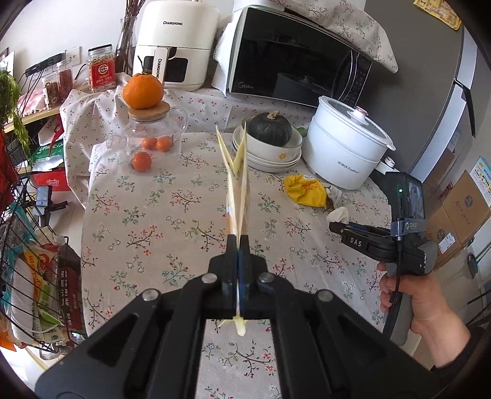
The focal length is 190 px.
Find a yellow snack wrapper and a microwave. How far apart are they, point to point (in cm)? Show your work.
Yellow snack wrapper: pixel (306, 190), depth ~ 38.9 cm
Microwave: pixel (284, 56), depth ~ 38.1 cm
Offset across the image ~ 34.8 cm
Depth offset = 38.9 - 38.1 = 0.8 cm
Straight-line distance = sqrt(offset across the image**2 + depth offset**2) = sqrt(34.8**2 + 0.8**2) = 34.8 cm
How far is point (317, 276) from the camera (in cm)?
27.5
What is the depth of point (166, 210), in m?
0.310
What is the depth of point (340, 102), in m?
0.467
